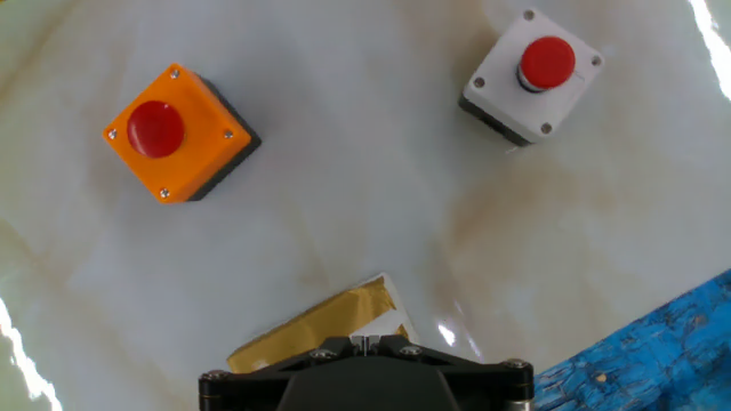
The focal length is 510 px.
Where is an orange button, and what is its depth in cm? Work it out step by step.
Pixel: (177, 130)
Edges: (155, 101), (155, 158)
Apparent span = 158 - 101 = 57 px
True span ≈ 4.0 cm
Depth = focal length · true span / apparent span = 510 · 4.0 / 57 = 35.8 cm
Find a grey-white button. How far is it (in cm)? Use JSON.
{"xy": [533, 78], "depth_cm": 34.2}
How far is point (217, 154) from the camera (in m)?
0.384
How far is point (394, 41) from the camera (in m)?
0.441
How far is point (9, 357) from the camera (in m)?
0.464
